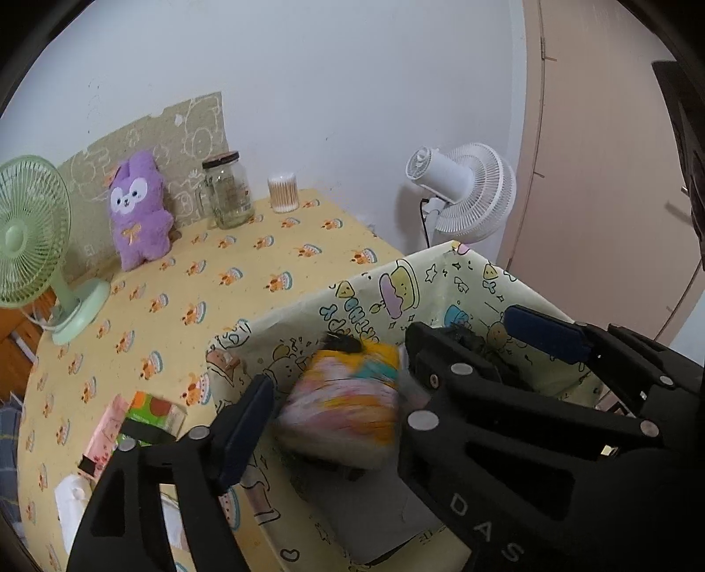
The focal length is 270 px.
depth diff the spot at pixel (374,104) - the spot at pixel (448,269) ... 13.0 inches
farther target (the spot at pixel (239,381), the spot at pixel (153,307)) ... The spot at pixel (153,307)
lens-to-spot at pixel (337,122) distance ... 21.0 inches
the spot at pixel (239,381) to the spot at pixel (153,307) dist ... 11.2 inches
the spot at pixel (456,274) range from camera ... 8.1 inches
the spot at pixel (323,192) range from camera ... 25.1 inches
